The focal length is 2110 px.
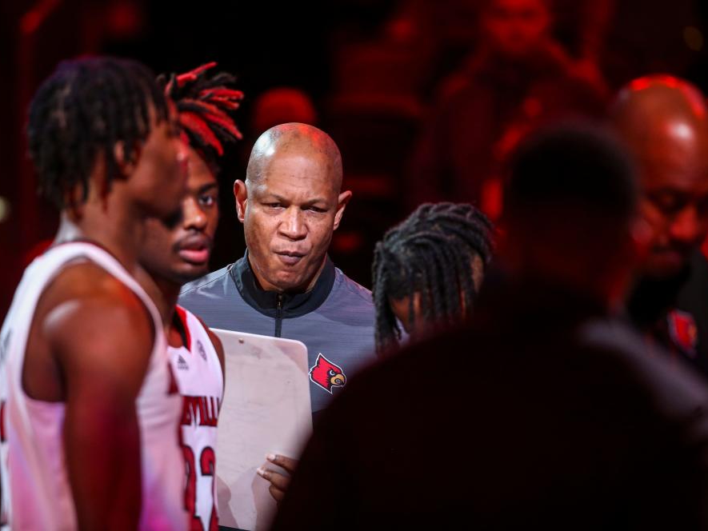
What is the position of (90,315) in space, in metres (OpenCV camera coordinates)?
(-0.51, 0.10, 4.07)

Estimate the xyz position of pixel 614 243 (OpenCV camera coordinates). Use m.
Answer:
(0.43, -0.04, 3.51)

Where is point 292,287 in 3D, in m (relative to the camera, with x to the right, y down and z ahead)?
(-0.21, 0.08, 7.24)

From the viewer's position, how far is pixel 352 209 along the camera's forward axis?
12633 mm

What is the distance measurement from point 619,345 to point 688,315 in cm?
239

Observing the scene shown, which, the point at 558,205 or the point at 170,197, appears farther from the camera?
the point at 170,197

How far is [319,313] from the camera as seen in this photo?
7301mm

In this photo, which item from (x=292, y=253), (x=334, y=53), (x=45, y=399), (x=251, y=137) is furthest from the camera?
(x=334, y=53)

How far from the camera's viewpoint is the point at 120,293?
13.8 feet

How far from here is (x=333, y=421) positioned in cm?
350

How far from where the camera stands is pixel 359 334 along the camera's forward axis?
7.22 metres

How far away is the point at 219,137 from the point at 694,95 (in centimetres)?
143

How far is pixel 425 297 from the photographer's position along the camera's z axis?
5.31 meters

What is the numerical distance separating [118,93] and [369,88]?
1185 centimetres

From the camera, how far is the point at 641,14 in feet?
53.7

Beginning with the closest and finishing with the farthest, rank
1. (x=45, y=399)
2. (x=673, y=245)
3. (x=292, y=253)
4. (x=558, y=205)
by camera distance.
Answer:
(x=558, y=205)
(x=45, y=399)
(x=673, y=245)
(x=292, y=253)

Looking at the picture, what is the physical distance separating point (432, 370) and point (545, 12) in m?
8.98

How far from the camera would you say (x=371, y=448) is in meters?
3.43

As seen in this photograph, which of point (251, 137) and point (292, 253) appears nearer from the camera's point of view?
point (292, 253)

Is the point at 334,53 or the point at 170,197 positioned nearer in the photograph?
the point at 170,197

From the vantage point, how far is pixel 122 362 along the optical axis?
404 centimetres

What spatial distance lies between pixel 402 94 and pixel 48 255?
1170 centimetres

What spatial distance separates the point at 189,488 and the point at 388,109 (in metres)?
10.5
